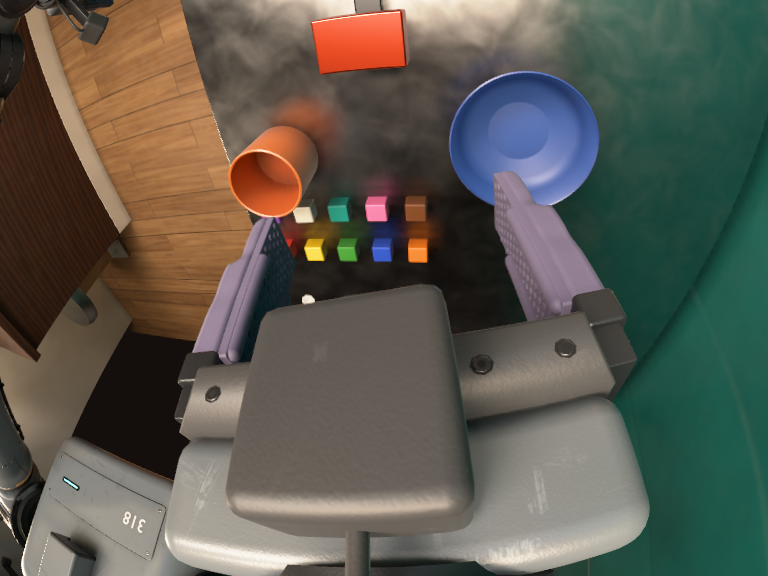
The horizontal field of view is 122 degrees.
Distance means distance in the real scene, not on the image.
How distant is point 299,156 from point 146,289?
2638 millimetres

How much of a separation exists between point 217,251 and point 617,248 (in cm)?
199.9

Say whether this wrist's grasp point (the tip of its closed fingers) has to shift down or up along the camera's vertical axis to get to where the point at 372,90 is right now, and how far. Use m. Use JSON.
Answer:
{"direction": "up", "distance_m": 0.185}

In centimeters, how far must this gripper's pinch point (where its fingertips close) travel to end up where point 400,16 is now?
19.4

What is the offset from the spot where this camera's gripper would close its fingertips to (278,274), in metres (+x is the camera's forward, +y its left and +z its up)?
(-0.009, 0.045, -0.025)

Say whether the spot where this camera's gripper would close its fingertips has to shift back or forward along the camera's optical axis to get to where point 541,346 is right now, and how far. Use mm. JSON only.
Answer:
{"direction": "back", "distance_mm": 88}

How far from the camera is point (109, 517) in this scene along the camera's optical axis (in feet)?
0.893

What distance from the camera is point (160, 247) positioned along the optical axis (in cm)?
198.9

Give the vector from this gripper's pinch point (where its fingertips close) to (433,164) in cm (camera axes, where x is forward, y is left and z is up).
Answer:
(25.6, -5.8, 11.7)

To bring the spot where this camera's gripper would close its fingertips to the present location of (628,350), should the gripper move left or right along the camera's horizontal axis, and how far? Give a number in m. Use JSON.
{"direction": "right", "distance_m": 0.057}

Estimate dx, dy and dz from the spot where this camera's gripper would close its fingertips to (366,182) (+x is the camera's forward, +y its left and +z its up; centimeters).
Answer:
(28.7, 2.3, 10.3)

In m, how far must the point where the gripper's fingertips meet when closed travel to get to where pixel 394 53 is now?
0.184

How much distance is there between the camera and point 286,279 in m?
0.154

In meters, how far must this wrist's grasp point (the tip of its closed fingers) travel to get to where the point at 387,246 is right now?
0.337

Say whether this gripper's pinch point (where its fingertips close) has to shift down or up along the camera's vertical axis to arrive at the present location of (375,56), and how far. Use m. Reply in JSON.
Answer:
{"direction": "up", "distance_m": 0.158}

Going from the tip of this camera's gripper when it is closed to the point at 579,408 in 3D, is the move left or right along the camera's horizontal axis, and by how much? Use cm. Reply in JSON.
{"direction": "right", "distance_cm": 3.4}

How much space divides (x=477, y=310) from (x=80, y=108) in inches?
85.03

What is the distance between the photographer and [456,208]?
453 millimetres

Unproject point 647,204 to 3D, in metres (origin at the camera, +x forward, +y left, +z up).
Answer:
(0.389, -0.357, 0.113)

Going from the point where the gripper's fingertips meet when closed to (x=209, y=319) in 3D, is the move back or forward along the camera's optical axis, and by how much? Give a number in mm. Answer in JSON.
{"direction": "back", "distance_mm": 45}
